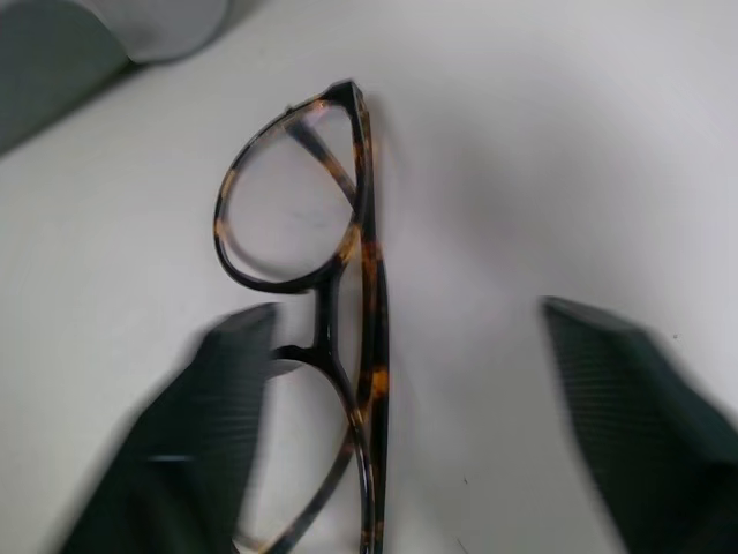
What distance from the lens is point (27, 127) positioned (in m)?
0.134

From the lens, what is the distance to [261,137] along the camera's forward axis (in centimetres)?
13.4

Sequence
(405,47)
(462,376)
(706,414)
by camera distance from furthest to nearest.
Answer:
1. (405,47)
2. (462,376)
3. (706,414)

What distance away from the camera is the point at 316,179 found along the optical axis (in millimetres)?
132

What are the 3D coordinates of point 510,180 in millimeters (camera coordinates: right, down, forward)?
(43, -28, 134)

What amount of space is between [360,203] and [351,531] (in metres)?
0.082

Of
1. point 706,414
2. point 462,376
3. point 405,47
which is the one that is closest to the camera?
point 706,414

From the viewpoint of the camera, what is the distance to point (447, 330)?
0.122 metres

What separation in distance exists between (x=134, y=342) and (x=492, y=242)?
3.97 inches

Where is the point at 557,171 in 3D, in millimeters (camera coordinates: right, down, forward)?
(57, -31, 135)

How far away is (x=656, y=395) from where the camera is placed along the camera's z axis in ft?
0.216

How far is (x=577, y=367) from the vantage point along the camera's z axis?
0.086 m

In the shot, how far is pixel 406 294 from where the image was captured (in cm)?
12.5

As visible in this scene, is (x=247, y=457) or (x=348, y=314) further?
(x=348, y=314)

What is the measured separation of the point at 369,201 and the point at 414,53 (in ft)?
0.179

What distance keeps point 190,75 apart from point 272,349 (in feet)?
0.306

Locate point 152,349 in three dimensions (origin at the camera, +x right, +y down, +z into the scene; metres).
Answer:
(-0.055, 0.019, 0.119)

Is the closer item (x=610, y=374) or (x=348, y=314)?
(x=610, y=374)

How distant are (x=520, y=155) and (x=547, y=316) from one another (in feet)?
0.197

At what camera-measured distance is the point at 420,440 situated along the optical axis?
0.114 meters

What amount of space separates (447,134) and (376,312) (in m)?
0.060

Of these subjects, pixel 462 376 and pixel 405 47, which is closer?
pixel 462 376

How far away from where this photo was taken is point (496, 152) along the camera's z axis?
13.7cm
